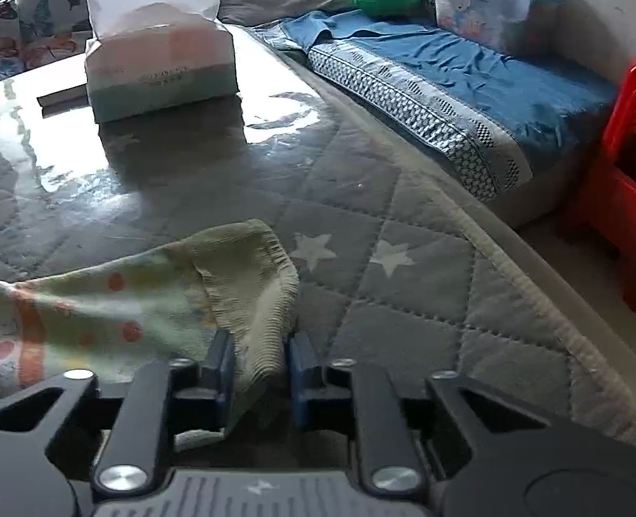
Prompt: Find the depth of the ribbed sleeve cuff at (260, 291).
Response: 19.3 centimetres.

Prompt: dist point (543, 380) to the ribbed sleeve cuff at (260, 291)?
Response: 12.3 centimetres.

Prompt: which one is more distant point (369, 420) or point (307, 173)
Response: Point (307, 173).

